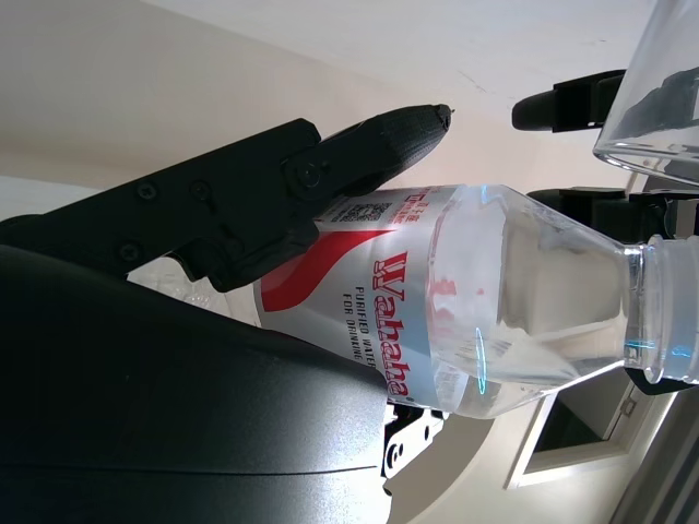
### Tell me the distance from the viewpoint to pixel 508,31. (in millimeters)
309 millimeters

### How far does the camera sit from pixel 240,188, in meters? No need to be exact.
0.08 meters

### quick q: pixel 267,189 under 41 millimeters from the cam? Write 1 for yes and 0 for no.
0

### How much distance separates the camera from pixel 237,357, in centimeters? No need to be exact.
6 centimeters

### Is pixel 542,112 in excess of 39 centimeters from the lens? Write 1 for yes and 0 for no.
0

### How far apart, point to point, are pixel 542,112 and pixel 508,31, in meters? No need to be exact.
0.13 meters

